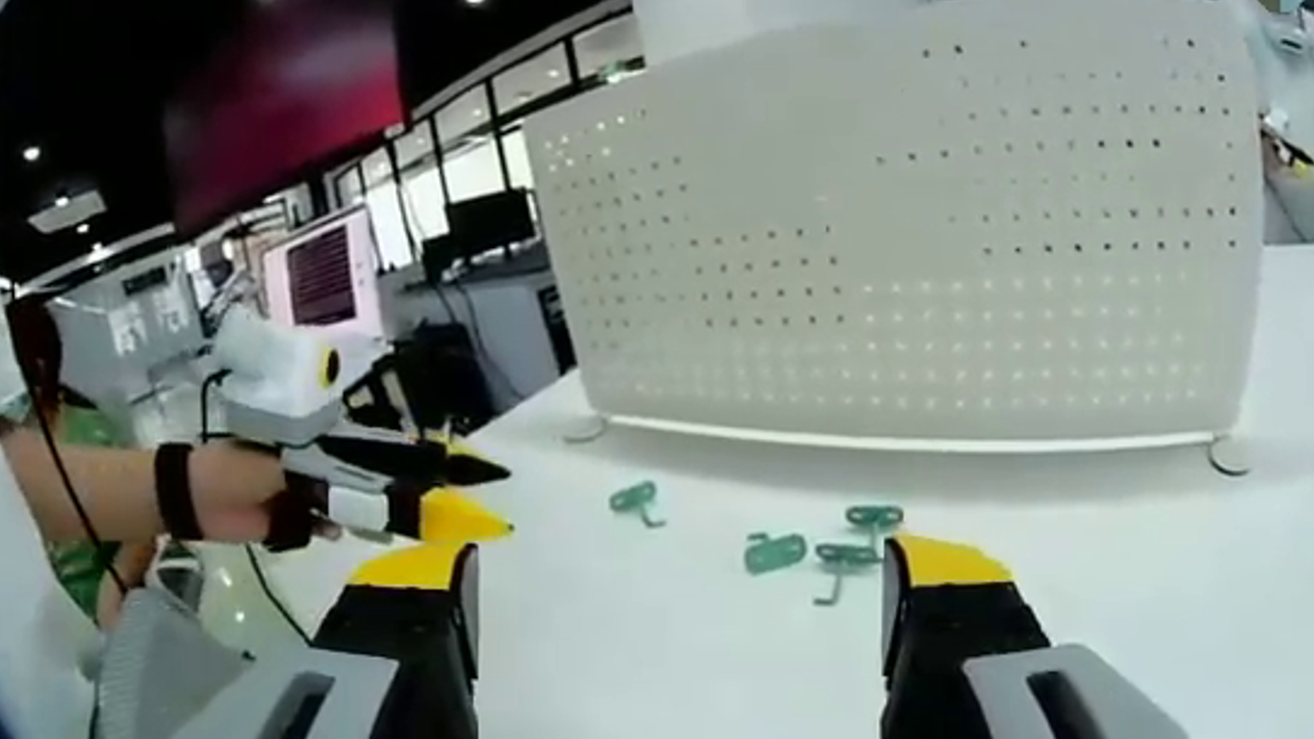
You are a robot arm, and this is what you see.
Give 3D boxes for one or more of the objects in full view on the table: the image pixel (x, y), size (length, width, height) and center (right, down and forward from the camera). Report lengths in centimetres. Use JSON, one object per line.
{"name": "green plastic hook", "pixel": [764, 554], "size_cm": [4.1, 0.9, 2.2], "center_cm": [8.1, 13.4, 33.9]}

